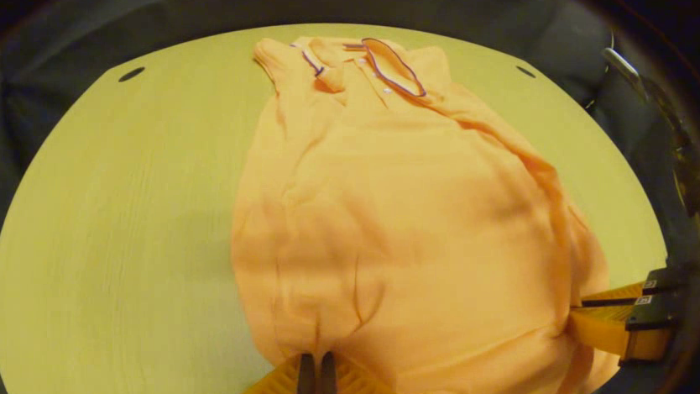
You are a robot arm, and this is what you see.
Identify whichever of the pale wooden table at [114, 253] and point [424, 375] lies farther from the camera.
A. point [424, 375]
B. the pale wooden table at [114, 253]
-> B.
What is the depth value of point [134, 113]?
A. 36.3 cm
B. 25.8 cm
-> B.
What depth would a depth sensor at the camera report for the orange polo shirt at [399, 212]?
A. 6.5 cm
B. 10.9 cm
C. 18.3 cm
D. 3.9 cm
-> C.
distance the orange polo shirt at [399, 212] and point [393, 236]
(Unit: cm)
-> 2.2 cm.
